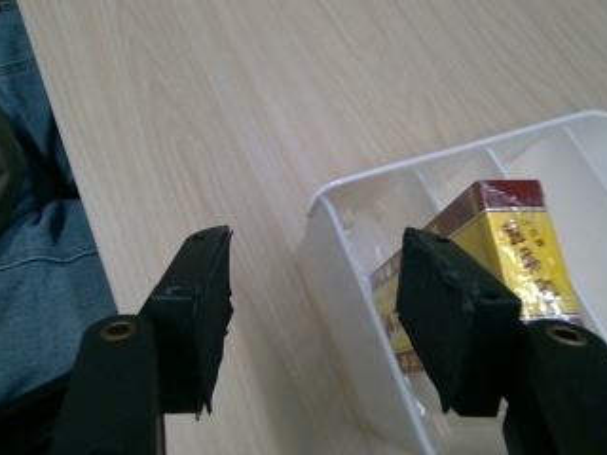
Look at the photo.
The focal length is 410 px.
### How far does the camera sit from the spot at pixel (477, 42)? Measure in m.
about 0.355m

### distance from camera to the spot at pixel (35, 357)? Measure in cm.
about 28.3cm

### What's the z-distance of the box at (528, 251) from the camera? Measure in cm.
about 13.6cm

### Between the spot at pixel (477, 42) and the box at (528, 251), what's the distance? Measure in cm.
about 28.3cm

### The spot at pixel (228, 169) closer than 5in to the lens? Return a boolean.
false

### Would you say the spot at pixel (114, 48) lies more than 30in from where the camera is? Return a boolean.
false

